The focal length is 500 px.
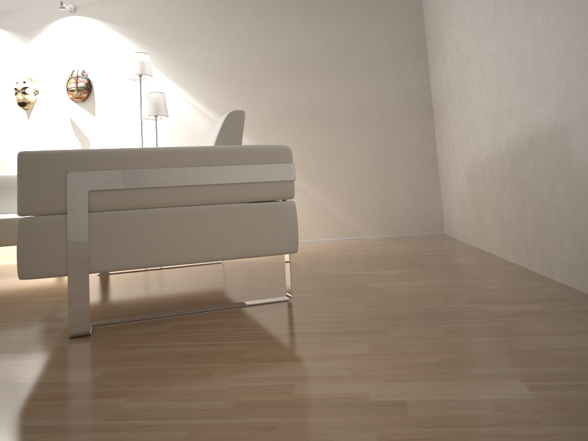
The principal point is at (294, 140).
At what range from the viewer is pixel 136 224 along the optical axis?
1619 mm

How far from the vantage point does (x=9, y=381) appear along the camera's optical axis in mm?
1157

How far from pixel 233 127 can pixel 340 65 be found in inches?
109

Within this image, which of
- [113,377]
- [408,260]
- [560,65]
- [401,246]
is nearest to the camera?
[113,377]

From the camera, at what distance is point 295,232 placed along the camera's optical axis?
1782mm

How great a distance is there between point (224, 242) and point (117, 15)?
3.83 m

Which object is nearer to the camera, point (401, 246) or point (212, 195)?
point (212, 195)

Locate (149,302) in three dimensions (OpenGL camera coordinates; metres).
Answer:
(-0.58, -0.66, -2.03)

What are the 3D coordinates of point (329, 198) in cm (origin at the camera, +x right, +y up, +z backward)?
(31, -51, -444)

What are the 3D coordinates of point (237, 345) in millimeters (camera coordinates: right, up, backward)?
(-150, -545, -1333)

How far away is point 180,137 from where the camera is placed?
15.3ft

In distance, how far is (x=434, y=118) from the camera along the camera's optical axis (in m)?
4.39

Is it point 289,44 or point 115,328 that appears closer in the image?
point 115,328

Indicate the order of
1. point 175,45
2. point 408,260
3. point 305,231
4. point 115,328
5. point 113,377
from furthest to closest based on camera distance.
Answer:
point 175,45 → point 305,231 → point 408,260 → point 115,328 → point 113,377

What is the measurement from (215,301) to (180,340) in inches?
21.6

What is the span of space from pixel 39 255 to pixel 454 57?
110 inches

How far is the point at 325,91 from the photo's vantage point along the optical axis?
4.55 meters

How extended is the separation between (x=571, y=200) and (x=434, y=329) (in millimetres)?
757

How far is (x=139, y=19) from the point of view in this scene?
4.84 metres

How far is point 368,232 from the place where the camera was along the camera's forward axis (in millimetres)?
4364

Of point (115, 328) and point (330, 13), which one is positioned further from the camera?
point (330, 13)

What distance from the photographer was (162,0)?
483cm

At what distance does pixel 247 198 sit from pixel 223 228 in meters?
0.13
